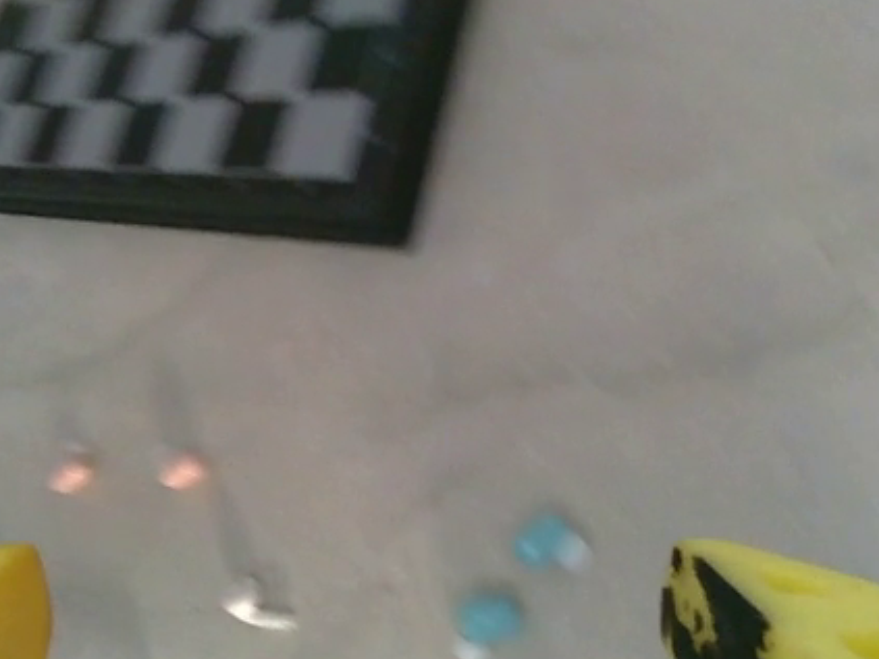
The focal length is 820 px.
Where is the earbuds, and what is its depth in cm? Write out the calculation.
Pixel: (487, 614)
Endpoints: (464, 601), (499, 642)
Apparent size = √((499 - 464)² + (642 - 601)²) = 54 px
True size ≈ 1.9 cm
Distance from the camera = focal length · true size / apparent size = 820 · 1.9 / 54 = 28.9 cm
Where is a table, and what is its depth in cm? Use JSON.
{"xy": [724, 192], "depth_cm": 31.1}
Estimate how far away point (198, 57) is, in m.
0.435
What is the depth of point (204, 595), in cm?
36.9
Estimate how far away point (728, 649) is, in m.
0.077
